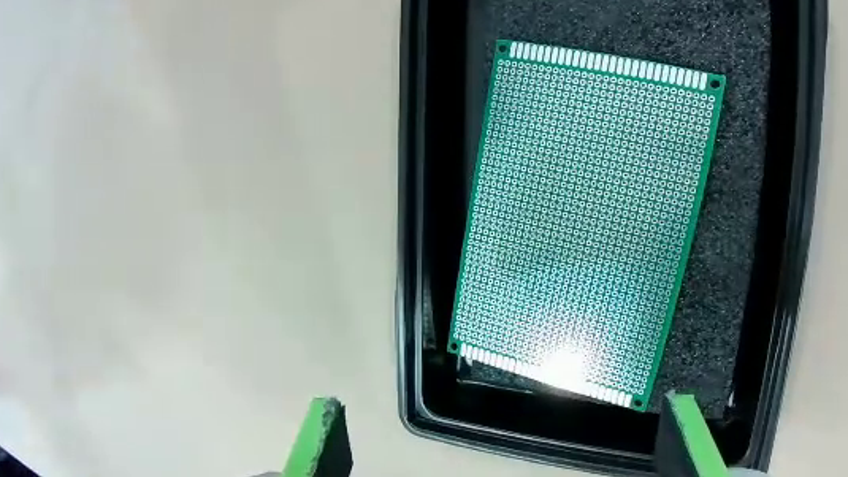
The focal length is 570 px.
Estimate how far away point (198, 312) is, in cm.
28.5
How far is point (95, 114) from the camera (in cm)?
29.1
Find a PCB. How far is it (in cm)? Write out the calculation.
Location: (592, 221)
Edge pixels: (546, 384), (613, 56)
Size in the image = √((613 − 546)² + (384 − 56)²) = 335 px
True size ≈ 12.2 cm
Depth = focal length × true size ÷ size in the image = 570 × 12.2 ÷ 335 = 20.8 cm
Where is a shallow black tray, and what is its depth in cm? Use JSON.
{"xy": [422, 175], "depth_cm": 19.5}
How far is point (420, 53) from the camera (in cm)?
18.8
